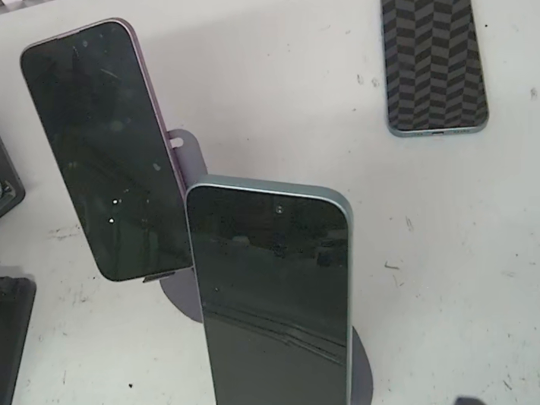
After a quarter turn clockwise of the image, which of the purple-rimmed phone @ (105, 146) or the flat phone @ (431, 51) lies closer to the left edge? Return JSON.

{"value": "the purple-rimmed phone"}

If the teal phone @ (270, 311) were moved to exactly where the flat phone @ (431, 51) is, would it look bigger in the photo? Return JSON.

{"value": "no"}

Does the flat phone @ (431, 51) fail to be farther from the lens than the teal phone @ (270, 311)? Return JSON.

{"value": "no"}

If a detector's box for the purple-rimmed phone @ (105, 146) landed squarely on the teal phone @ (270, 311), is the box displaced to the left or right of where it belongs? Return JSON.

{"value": "right"}

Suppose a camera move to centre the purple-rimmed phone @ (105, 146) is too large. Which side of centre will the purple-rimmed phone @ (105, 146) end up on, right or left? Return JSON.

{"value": "right"}

